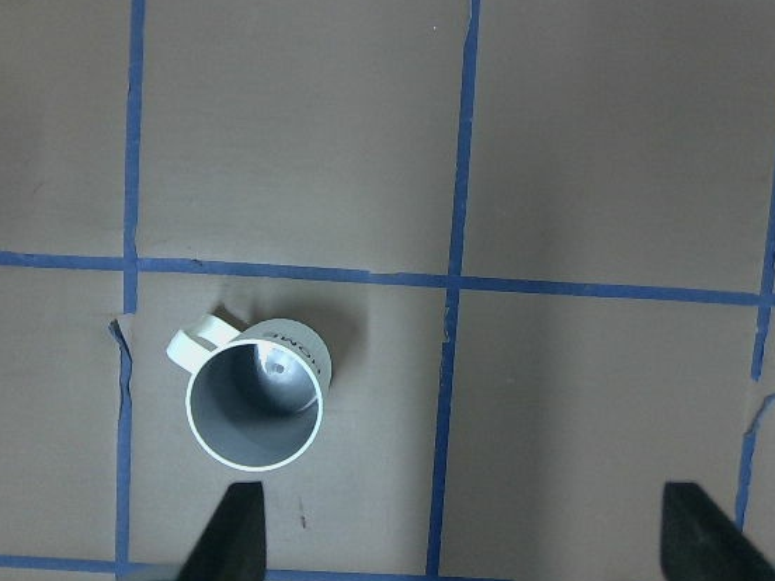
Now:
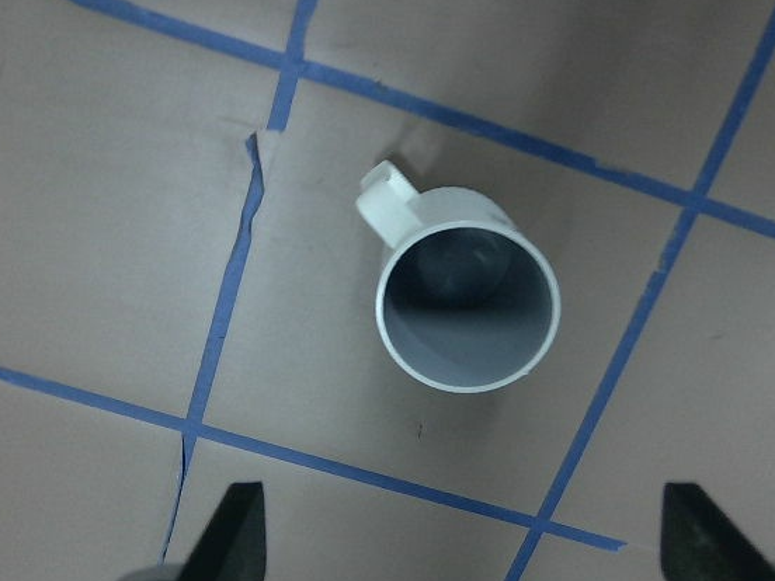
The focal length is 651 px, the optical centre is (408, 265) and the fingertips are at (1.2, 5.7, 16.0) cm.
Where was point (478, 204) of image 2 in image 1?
[268, 327]
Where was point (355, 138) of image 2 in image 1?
[189, 303]
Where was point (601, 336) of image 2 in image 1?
[422, 403]
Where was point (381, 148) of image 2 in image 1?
[209, 305]
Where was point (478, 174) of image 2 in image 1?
[285, 305]
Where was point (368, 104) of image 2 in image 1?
[191, 277]
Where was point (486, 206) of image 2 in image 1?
[273, 328]
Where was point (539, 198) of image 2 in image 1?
[337, 310]
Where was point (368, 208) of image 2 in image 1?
[172, 351]
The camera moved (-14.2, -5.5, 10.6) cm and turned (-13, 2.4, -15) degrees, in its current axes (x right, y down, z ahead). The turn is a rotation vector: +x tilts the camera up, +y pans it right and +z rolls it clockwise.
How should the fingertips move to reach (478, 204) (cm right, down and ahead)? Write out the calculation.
Same point in image 1: (268, 327)
Lens distortion: small
Corrected for the turn = (268, 327) rotated by (13, -2.4, 15) degrees = (246, 137)
Parallax in x = 246 - 478 = -232 px
Pixels from centre = 246 - 408 = -162 px
Depth = (focal length * move right - pixels from centre * move ahead) / parallax = (651 * (-14.2) - (-162) * 10.6) / (-232) = (-9244.2 - (-1717.2)) / (-232) = -7527 / (-232) = 32.4 cm
Right of the camera = (x - centre x) * depth / focal length = (478 - 408) * 32.4 / 651 = 3.5 cm
Down from the camera = (y - centre y) * depth / focal length = (204 - 265) * 32.4 / 651 = -3.0 cm
Offset = (right, down, depth) - fingertips = (3.5, -3.0, 32.4) - (1.2, 5.7, 16.0) = (2.3, -8.7, 16.4) cm
Is that point where the fingertips would close? no
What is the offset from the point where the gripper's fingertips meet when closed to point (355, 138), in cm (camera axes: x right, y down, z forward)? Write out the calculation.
Same point in image 1: (189, 303)
Lens distortion: small
Corrected for the turn = (189, 303) rotated by (13, -2.4, 15) degrees = (170, 91)
Parallax in x = 170 - 355 = -185 px
Pixels from centre = 170 - 408 = -238 px
Depth = (focal length * move right - pixels from centre * move ahead) / parallax = (651 * (-14.2) - (-238) * 10.6) / (-185) = (-9244.2 - (-2522.8)) / (-185) = -6721.4 / (-185) = 36.3 cm
Right of the camera = (x - centre x) * depth / focal length = (355 - 408) * 36.3 / 651 = -3.0 cm
Down from the camera = (y - centre y) * depth / focal length = (138 - 265) * 36.3 / 651 = -7.1 cm
Offset = (right, down, depth) - fingertips = (-3.0, -7.1, 36.3) - (1.2, 5.7, 16.0) = (-4.2, -12.8, 20.3) cm
Is that point where the fingertips would close? no
